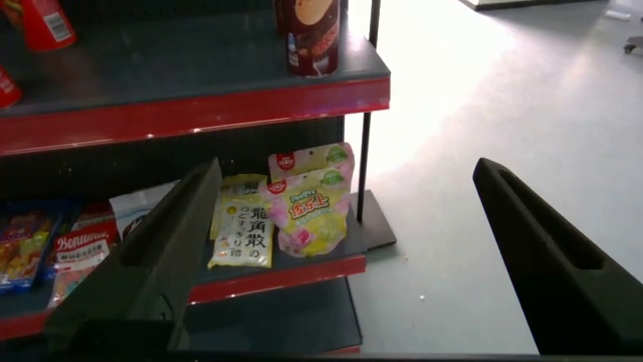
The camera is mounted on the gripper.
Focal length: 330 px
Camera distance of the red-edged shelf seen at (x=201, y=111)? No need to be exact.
~39 cm
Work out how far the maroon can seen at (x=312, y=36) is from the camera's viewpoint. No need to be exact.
~37 cm
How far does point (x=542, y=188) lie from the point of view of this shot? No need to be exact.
~178 cm
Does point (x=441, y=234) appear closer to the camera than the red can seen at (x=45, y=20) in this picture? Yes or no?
no
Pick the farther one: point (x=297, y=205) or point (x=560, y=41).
point (x=560, y=41)
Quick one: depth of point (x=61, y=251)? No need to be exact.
~69 cm
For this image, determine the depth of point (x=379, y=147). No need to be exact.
~193 cm
